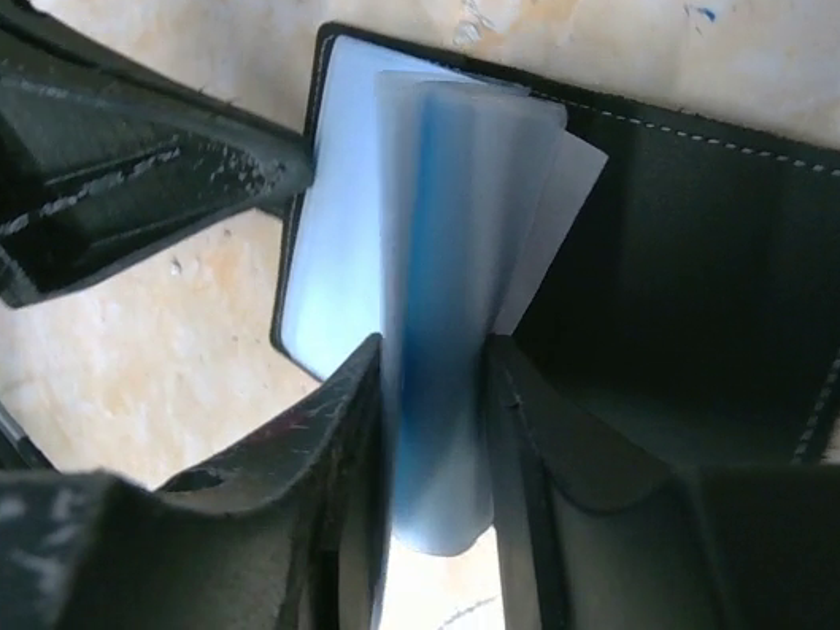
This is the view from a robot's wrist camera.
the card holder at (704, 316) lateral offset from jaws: Right: 5.1 cm
